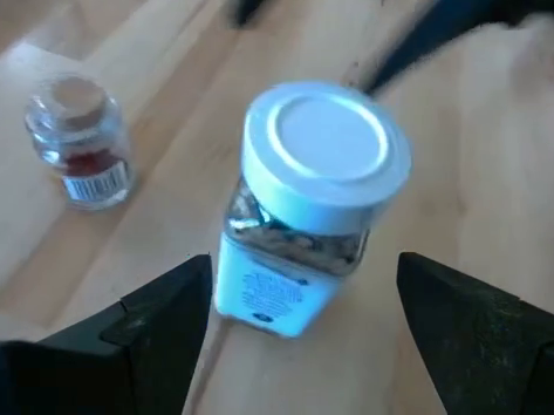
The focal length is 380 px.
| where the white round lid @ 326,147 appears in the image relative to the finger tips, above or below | above |
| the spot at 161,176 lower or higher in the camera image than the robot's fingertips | higher |
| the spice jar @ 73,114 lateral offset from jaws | 9 cm to the left |
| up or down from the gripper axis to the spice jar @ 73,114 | up |
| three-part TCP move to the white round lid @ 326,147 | 0 cm to the right; 4 cm up; 0 cm back |
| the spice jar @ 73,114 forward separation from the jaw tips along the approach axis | 6 cm |
